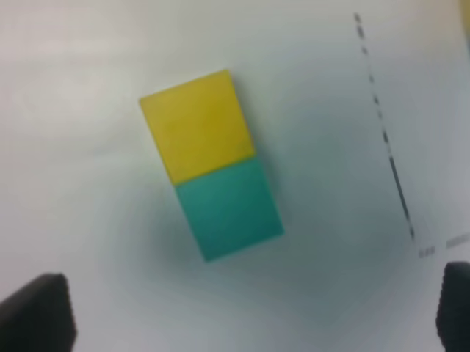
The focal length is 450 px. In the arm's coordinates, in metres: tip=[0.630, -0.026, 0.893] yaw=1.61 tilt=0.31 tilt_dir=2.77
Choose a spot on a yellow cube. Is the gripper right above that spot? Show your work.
Yellow cube: pixel (194, 117)
Where the gripper would land: (201, 201)
Error right in the picture ~ -0.006 m
Error up in the picture ~ 0.047 m
Picture right, in the arm's axes = (cos(yaw), sin(yaw)) = (cos(1.61), sin(1.61)) = (-0.039, 0.999)
Picture up, in the arm's axes = (-sin(yaw), cos(yaw)) = (-0.999, -0.039)
Move = error right * picture right + error up * picture up = -0.006 * (-0.039, 0.999) + 0.047 * (-0.999, -0.039) = (-0.047, -0.008) m
Target = tip + move = (0.630, -0.026) + (-0.047, -0.008) = (0.583, -0.034) m
Distance to move = sqrt((-0.047)**2 + (-0.008)**2) = 0.048 m
Lined up (within 0.02 m)? 0.048 >= 0.02, so no
